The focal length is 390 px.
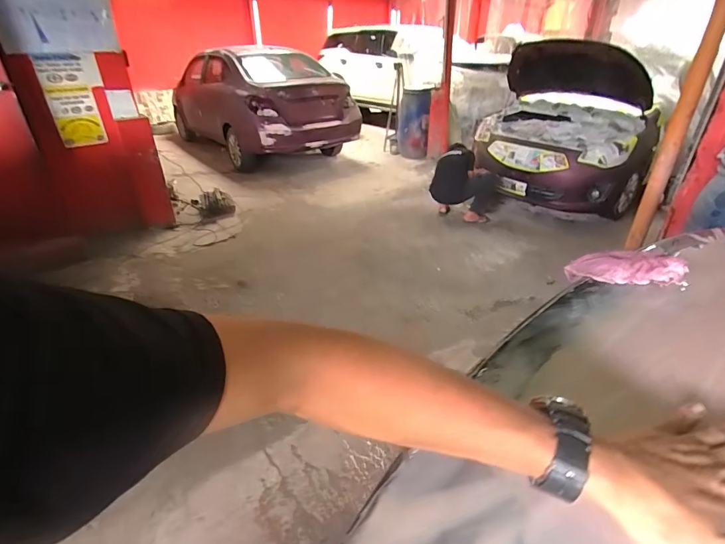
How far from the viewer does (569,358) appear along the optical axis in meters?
0.405

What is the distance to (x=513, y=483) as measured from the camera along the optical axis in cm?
30.1

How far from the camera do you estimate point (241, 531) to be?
1.315 meters

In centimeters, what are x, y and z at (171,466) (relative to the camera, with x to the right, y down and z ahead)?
(-79.3, 80.6, 161.9)

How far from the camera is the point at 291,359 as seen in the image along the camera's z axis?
263 millimetres

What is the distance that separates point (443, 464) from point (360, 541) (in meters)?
0.087

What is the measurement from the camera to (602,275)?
537 mm

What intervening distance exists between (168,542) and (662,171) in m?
2.505

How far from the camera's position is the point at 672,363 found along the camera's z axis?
38.9 cm

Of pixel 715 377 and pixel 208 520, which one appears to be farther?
pixel 208 520

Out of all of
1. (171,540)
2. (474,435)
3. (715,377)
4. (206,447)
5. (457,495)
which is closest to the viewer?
(474,435)

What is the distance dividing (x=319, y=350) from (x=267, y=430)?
5.445 feet

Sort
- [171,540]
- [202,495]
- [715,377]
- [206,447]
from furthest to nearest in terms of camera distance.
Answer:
[206,447] → [202,495] → [171,540] → [715,377]

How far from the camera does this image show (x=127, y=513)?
142.9 cm

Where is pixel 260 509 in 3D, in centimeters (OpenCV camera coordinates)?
(-36.1, 84.1, 138.2)

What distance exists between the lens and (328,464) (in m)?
1.567

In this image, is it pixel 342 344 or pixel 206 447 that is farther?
pixel 206 447

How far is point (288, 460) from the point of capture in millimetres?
1593

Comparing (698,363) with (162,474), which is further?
(162,474)

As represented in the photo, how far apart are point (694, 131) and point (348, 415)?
2.333 m

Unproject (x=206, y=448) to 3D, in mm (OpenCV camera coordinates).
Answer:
(-675, 764, 1689)

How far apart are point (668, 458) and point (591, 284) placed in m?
0.309

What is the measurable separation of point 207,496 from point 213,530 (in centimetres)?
14.7
